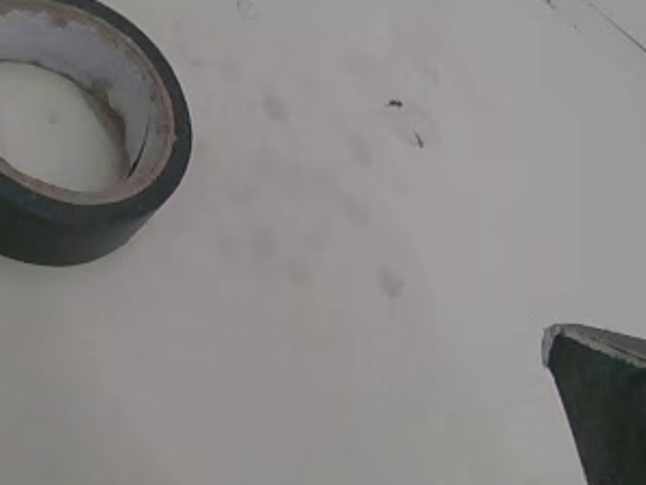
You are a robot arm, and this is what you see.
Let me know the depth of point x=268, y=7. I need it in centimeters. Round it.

21 centimeters

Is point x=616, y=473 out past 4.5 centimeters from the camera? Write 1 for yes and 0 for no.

1

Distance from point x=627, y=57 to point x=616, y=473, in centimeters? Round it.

25 centimeters

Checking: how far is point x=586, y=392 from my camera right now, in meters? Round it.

0.10 meters

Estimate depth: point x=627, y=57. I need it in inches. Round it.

12 inches

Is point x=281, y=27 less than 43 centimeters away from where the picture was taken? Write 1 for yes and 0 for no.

1

